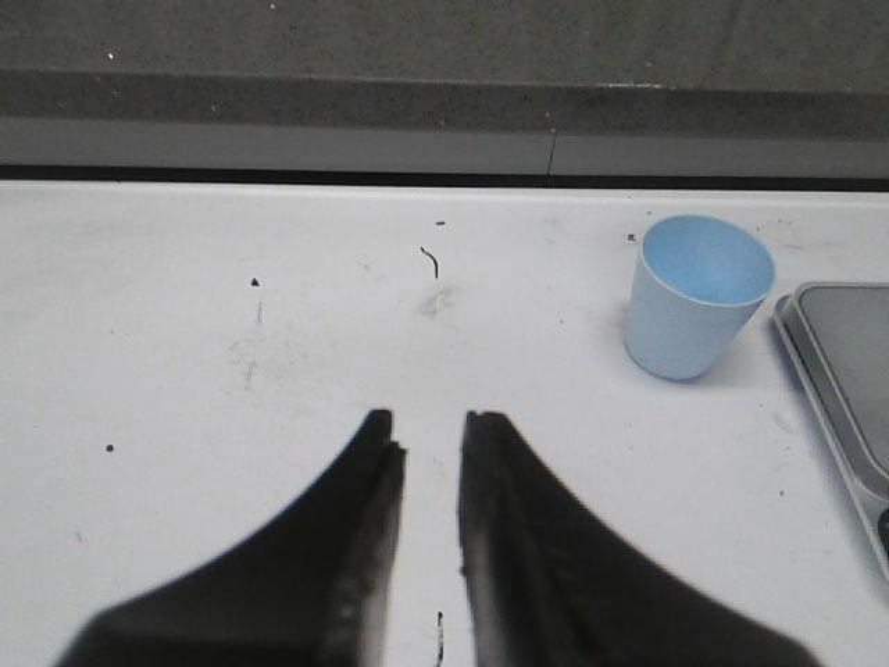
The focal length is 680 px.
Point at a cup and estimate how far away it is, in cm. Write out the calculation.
Location: (704, 274)
Opposite edges: (678, 379), (717, 220)
Apparent size = sqrt((717 - 678)^2 + (379 - 220)^2) = 164 px
Real size: about 10.0 cm
Depth = focal length * real size / apparent size = 680 * 10.0 / 164 = 41.5 cm
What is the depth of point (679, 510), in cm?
37.0
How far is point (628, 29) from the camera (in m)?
0.551
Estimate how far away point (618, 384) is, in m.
0.429
